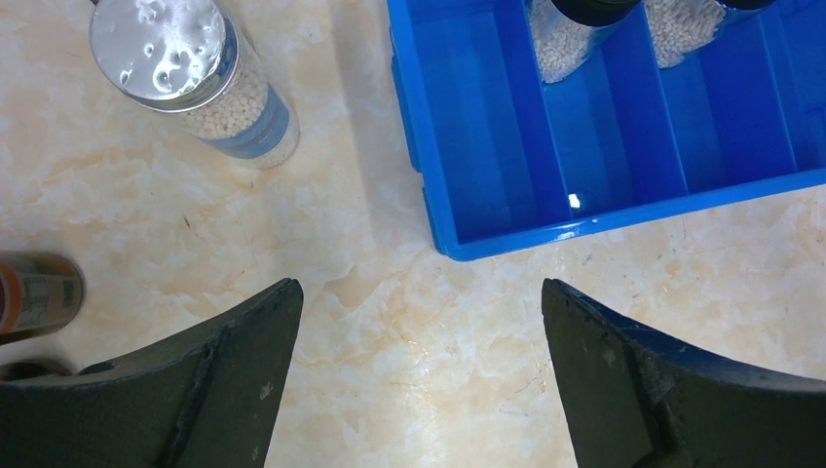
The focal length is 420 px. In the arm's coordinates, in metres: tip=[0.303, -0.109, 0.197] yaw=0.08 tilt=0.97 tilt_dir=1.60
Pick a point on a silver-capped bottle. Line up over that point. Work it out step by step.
Silver-capped bottle: pixel (173, 53)
Spot straight below the gripper: (404, 282)
Gap right in the image ≈ -0.103 m
Gap up in the image ≈ 0.098 m
Image right, in the arm's axes = (cos(yaw), sin(yaw)) = (cos(0.08), sin(0.08)) = (0.997, 0.080)
Image up, in the arm's axes = (-sin(yaw), cos(yaw)) = (-0.080, 0.997)
Move = gap right × image right + gap up × image up = -0.103 × (0.997, 0.080) + 0.098 × (-0.080, 0.997) = (-0.111, 0.089) m
Target = tip + move = (0.303, -0.109) + (-0.111, 0.089) = (0.192, -0.020) m
Length of the move = √((-0.111)² + 0.089²) = 0.142 m
Already lined up (within 0.02 m)? 0.142 ≥ 0.02, so no
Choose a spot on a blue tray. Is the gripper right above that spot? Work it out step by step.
Blue tray: pixel (629, 145)
Spot straight below the gripper: (404, 282)
Gap right in the image ≈ 0.178 m
Gap up in the image ≈ 0.108 m
Image right, in the arm's axes = (cos(yaw), sin(yaw)) = (cos(0.08), sin(0.08)) = (0.997, 0.080)
Image up, in the arm's axes = (-sin(yaw), cos(yaw)) = (-0.080, 0.997)
Move = gap right × image right + gap up × image up = 0.178 × (0.997, 0.080) + 0.108 × (-0.080, 0.997) = (0.169, 0.122) m
Target = tip + move = (0.303, -0.109) + (0.169, 0.122) = (0.472, 0.013) m
Length of the move = √(0.169² + 0.122²) = 0.208 m
Lined up (within 0.02 m)? 0.208 ≥ 0.02, so no
